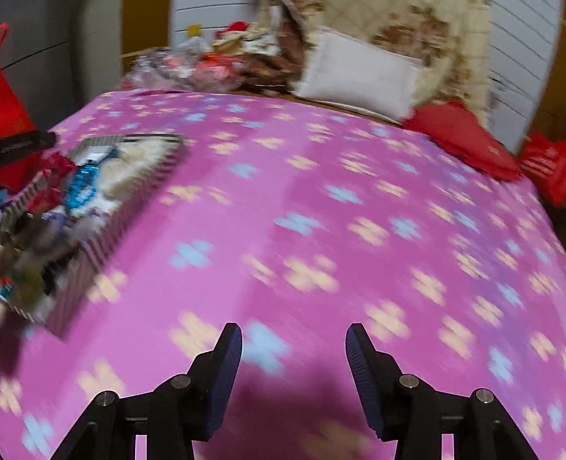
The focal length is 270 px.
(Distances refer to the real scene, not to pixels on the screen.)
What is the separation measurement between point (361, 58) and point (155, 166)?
0.896 m

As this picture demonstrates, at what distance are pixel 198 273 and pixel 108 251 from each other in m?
0.107

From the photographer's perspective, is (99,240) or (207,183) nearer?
(99,240)

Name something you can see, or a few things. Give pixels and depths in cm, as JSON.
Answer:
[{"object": "box", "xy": [132, 208], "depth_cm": 27.2}]

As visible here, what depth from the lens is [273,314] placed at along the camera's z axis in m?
0.214

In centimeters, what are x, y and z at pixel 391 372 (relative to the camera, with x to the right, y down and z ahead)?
(3.7, 4.7, 7.4)

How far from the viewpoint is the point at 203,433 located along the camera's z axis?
0.181ft

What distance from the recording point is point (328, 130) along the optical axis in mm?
546

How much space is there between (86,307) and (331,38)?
1.137 metres

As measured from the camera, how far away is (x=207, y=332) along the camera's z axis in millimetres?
194

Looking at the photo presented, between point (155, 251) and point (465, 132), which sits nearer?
point (155, 251)

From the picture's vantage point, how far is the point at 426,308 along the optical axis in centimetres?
23.3

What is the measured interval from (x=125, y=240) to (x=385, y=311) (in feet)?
0.919

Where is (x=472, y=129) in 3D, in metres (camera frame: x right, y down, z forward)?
(0.584, -0.339, 0.629)

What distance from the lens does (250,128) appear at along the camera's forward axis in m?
0.504

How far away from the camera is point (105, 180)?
294mm

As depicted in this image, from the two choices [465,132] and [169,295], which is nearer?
[169,295]

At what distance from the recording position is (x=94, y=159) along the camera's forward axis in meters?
0.385
